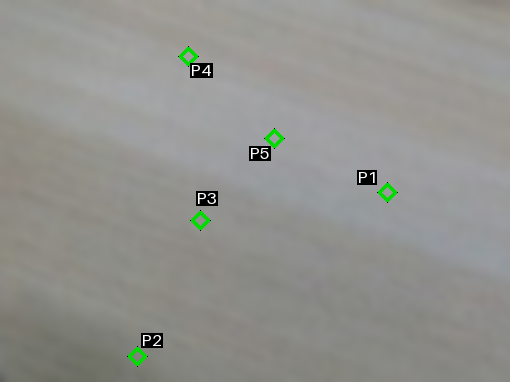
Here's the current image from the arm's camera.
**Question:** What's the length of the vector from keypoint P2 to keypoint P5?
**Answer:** approx. 35 mm

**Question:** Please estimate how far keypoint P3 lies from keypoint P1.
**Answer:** approx. 25 mm

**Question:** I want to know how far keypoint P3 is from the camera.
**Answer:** approx. 113 mm

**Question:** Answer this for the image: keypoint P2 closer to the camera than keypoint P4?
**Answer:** yes

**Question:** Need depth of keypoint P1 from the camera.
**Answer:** approx. 112 mm

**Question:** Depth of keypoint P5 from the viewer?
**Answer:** approx. 119 mm

